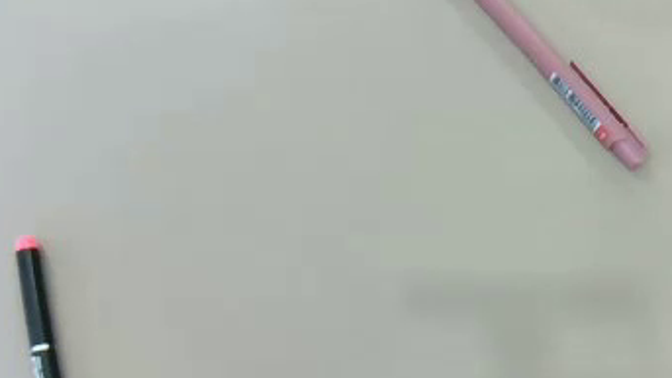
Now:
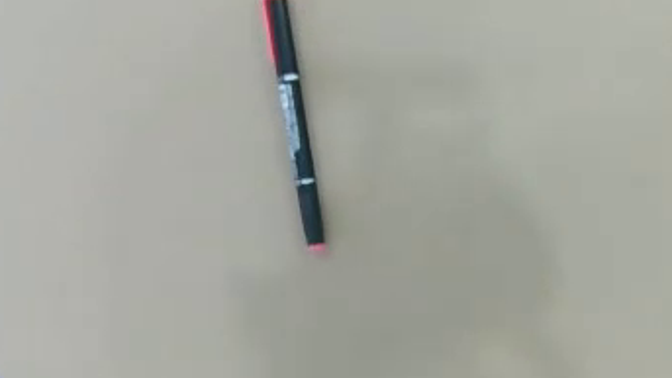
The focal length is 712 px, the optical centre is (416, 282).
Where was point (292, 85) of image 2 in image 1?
[43, 356]
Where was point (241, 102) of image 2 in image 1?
[8, 376]
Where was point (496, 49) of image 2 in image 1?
[266, 287]
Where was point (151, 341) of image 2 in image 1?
out of view
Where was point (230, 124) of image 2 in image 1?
out of view
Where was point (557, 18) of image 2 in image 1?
[341, 231]
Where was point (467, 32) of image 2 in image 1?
[228, 269]
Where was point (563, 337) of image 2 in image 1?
out of view
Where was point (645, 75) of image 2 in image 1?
[475, 291]
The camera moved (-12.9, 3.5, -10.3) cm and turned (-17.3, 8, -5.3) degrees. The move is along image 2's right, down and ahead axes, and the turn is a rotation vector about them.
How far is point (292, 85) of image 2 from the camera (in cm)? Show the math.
Same point in image 1: (43, 356)
Lens distortion: too large to triangulate
Depth ≈ 34.0 cm
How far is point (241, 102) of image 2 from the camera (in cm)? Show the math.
Same point in image 1: (8, 376)
Lens distortion: too large to triangulate
Depth ≈ 35.2 cm
